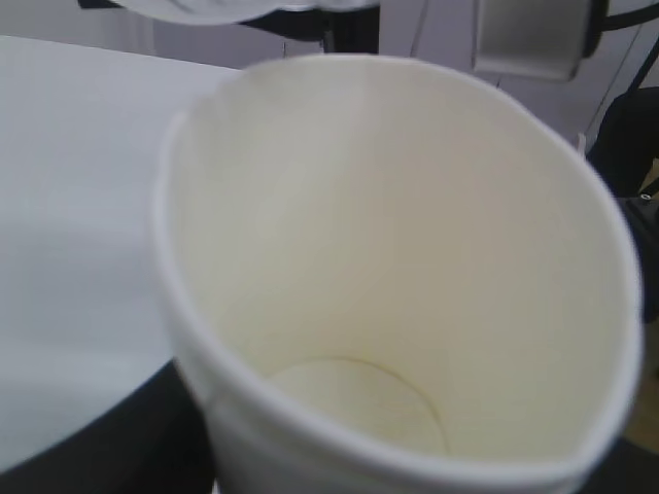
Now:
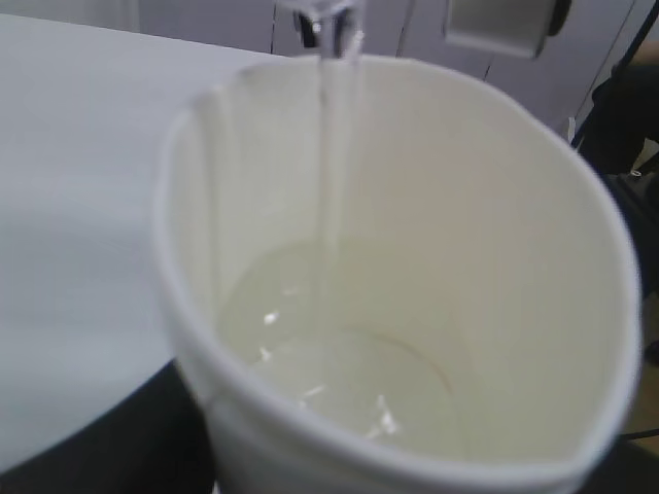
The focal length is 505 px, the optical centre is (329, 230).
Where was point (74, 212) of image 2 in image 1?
[93, 233]
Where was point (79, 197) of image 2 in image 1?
[98, 218]
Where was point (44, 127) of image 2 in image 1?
[64, 149]
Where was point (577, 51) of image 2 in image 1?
[586, 68]
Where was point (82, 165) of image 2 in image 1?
[101, 186]
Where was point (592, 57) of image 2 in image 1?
[602, 73]
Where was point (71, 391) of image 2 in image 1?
[89, 411]
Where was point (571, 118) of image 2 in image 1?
[581, 134]
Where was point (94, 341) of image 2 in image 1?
[111, 361]
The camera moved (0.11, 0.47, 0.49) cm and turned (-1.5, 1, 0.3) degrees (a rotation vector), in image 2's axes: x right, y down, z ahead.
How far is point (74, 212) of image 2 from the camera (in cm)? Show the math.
Same point in image 1: (93, 233)
Lens distortion: small
Without the rotation = (93, 233) rotated by (1.5, -1, -0.3) degrees = (82, 221)
Parallax in y = 221 − 212 = 9 px, too small to triangulate
Depth ≈ 26.2 cm
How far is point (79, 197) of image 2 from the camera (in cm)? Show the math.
Same point in image 1: (98, 218)
Lens distortion: small
Without the rotation = (98, 218) rotated by (1.5, -1, -0.3) degrees = (87, 206)
Parallax in y = 206 − 197 = 9 px, too small to triangulate
Depth ≈ 27.2 cm
